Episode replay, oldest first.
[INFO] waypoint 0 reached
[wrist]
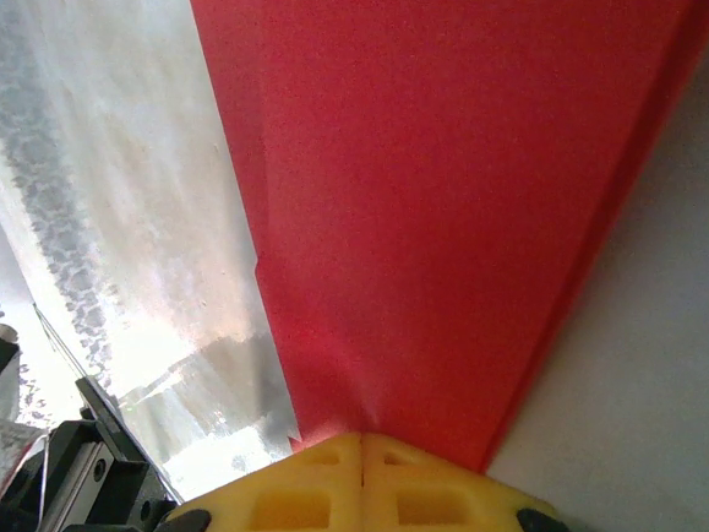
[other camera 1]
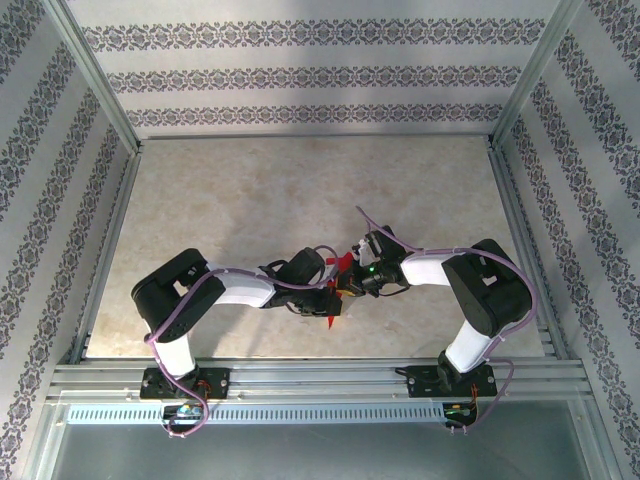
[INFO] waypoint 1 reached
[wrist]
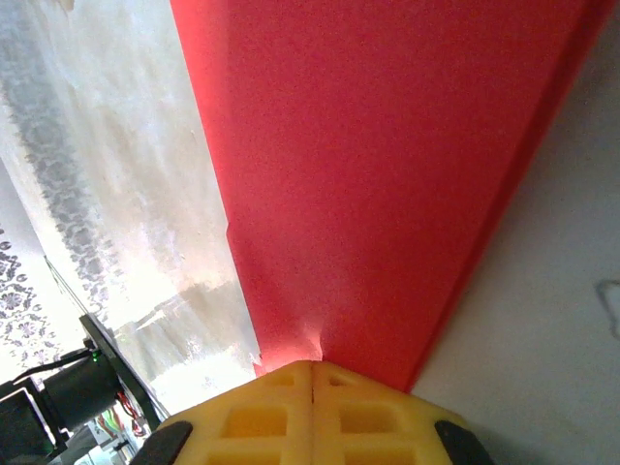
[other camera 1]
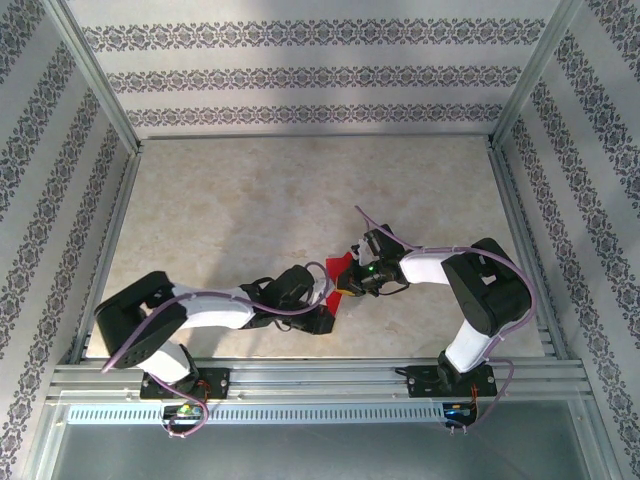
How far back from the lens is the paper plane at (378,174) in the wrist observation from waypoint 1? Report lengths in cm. 5.6
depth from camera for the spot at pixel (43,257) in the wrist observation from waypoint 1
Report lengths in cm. 61.7
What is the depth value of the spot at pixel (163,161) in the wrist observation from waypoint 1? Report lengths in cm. 11.4
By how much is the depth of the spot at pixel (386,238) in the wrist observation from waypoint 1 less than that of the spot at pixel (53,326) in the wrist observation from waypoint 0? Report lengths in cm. 47.5
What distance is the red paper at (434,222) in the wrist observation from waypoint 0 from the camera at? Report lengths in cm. 5.9
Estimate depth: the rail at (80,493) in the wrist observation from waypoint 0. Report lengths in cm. 12.3
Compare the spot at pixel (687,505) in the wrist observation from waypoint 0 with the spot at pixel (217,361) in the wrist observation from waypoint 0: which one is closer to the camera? spot at pixel (687,505) in the wrist observation from waypoint 0
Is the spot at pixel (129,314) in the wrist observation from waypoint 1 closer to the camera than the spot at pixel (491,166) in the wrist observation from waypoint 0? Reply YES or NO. NO
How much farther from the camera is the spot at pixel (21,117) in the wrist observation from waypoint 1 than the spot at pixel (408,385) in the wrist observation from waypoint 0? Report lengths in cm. 19.4
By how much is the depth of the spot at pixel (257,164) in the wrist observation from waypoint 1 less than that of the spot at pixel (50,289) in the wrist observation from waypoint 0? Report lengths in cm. 33.5
